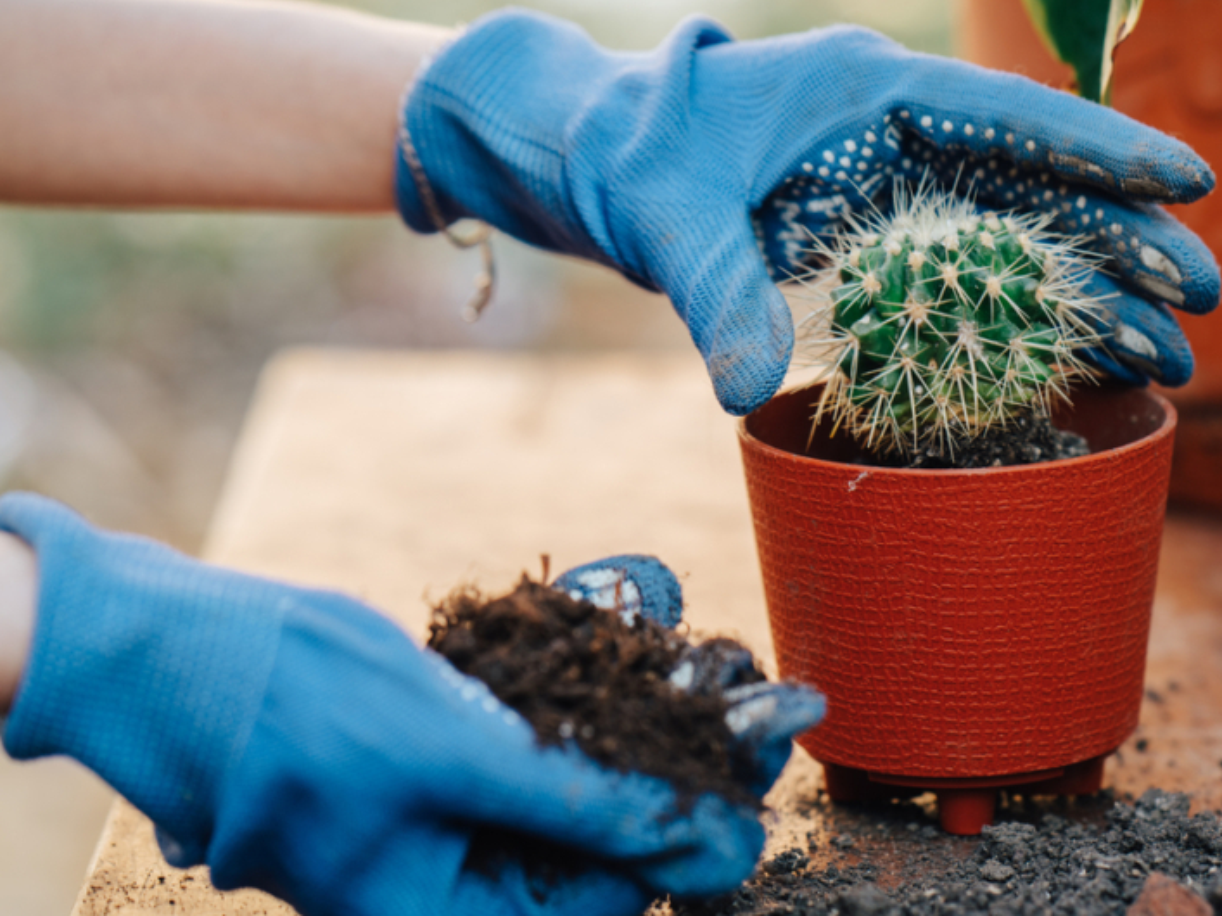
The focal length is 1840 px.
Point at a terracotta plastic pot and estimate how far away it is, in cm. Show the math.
Pixel: (961, 602)
Edges: (764, 591), (1148, 609)
Size in the image = √((1148 - 764)² + (609 - 591)²) = 384 px
Real size ≈ 9.2 cm
Depth = focal length × real size / size in the image = 1840 × 9.2 / 384 = 44.1 cm
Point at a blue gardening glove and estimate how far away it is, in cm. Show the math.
Pixel: (778, 170)
Edges: (405, 128), (1207, 253)
Size in the image = √((1207 - 405)² + (253 - 128)²) = 812 px
Real size ≈ 21.5 cm
Depth = focal length × real size / size in the image = 1840 × 21.5 / 812 = 48.7 cm
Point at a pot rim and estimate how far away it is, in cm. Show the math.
Pixel: (970, 472)
Edges: (745, 448), (1171, 434)
Size in the image = √((1171 - 745)² + (448 - 434)²) = 426 px
Real size ≈ 10.6 cm
Depth = focal length × real size / size in the image = 1840 × 10.6 / 426 = 45.8 cm
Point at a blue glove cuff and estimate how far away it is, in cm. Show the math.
Pixel: (500, 130)
Edges: (476, 216), (533, 12)
Size in the image = √((533 - 476)² + (216 - 12)²) = 212 px
Real size ≈ 6.0 cm
Depth = focal length × real size / size in the image = 1840 × 6.0 / 212 = 52.1 cm
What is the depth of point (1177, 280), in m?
0.450
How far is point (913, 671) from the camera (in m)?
0.442
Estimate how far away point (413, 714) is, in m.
0.371
